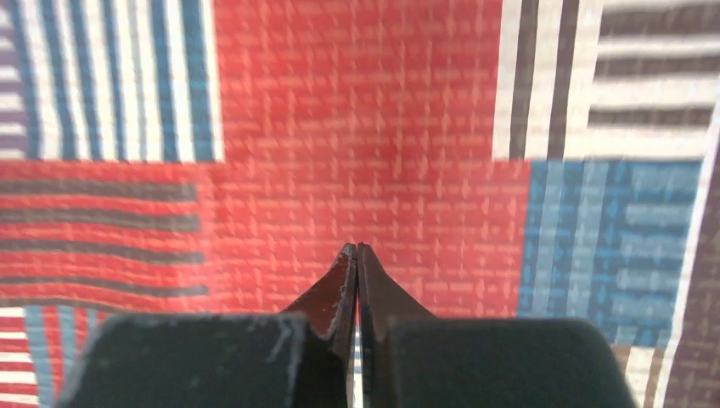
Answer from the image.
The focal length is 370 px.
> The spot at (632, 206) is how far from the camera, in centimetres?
19.8 cm.
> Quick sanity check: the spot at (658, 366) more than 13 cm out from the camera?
Yes.
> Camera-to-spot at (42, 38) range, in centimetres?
24.2 cm.
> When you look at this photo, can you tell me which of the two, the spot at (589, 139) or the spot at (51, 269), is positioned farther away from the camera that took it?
The spot at (51, 269).
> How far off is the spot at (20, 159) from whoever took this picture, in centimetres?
26.3 cm.
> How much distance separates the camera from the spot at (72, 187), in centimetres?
25.8 cm.
